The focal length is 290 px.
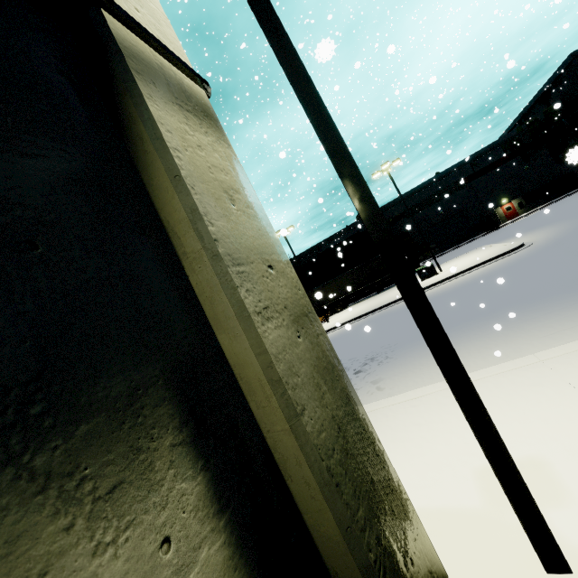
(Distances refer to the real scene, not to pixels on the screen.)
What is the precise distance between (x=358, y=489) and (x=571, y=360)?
5.42 m

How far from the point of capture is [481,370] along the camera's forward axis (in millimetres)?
5832

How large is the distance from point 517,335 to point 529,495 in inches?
245

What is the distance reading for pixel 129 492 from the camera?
87cm

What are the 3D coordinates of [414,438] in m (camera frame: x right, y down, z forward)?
(2.11, 2.52, 4.88)

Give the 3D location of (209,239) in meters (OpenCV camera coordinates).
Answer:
(-0.41, -0.25, 1.49)

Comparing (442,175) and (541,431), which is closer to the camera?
(541,431)

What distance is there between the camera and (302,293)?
7.32ft

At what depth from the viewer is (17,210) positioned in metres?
0.96

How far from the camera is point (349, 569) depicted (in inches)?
54.7

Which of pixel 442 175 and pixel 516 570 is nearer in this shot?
pixel 516 570

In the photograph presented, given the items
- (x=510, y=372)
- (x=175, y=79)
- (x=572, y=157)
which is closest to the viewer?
(x=175, y=79)

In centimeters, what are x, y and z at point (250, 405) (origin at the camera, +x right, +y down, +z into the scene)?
(-20, 60, 148)

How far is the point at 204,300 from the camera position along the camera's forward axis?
1509 mm

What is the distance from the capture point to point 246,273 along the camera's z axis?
163cm

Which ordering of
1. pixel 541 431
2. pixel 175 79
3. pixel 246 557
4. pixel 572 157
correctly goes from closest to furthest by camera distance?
pixel 246 557
pixel 175 79
pixel 572 157
pixel 541 431

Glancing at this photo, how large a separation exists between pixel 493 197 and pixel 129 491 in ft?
171

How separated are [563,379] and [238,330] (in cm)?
560

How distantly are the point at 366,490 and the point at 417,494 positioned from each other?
281 centimetres

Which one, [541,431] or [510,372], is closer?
[541,431]

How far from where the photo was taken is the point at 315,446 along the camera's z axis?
56.7 inches

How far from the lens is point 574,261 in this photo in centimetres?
1071

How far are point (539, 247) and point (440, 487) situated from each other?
17942 millimetres
